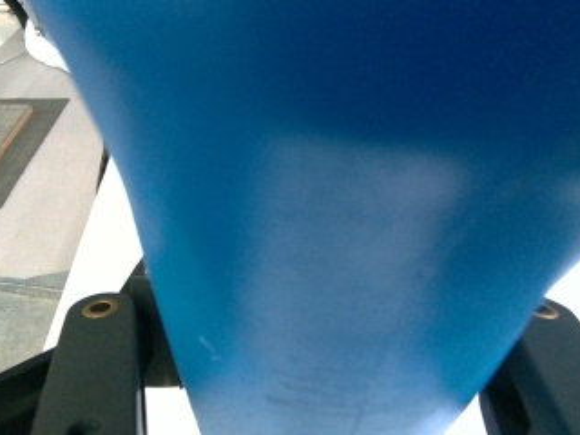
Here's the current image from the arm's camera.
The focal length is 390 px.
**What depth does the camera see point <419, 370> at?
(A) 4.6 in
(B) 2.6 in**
(B)

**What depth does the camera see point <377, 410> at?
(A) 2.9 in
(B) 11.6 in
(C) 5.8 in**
(A)

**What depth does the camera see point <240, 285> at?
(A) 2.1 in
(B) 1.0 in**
(A)

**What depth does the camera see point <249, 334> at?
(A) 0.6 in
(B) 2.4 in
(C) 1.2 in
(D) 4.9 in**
(B)

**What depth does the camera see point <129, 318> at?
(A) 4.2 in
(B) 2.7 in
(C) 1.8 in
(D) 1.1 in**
(B)

